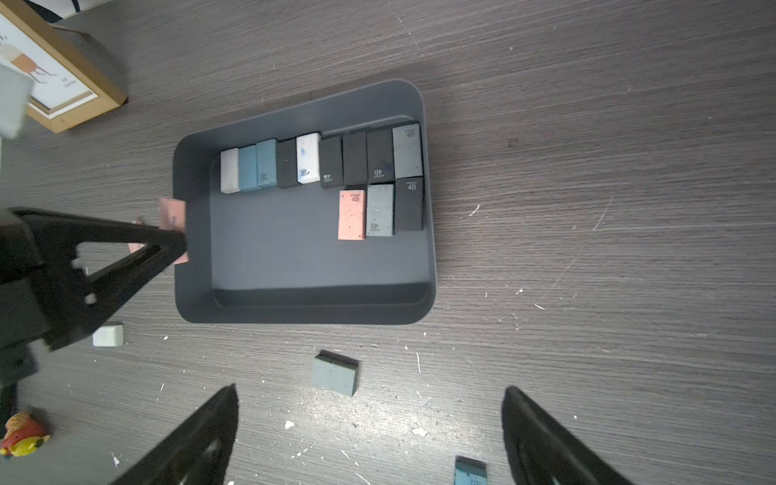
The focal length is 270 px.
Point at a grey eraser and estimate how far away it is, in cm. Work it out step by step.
Position in the image: (332, 372)
Edge pixels: (312, 369), (355, 381)
Size in pixels = sqrt((355 - 312)^2 + (381 - 369)^2) = 45 px
True size: about 4.5 cm
Depth = focal length * true size / size in pixels = 270 * 4.5 / 45 = 27.0 cm
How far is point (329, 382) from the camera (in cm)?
26.5
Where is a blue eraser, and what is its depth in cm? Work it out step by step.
Position in the image: (265, 147)
Edge pixels: (266, 140), (266, 186)
Size in pixels = 186 - 140 = 46 px
True size: about 4.8 cm
Depth = focal length * true size / size in pixels = 270 * 4.8 / 46 = 28.2 cm
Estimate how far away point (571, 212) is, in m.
0.21
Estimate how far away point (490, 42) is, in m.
0.24
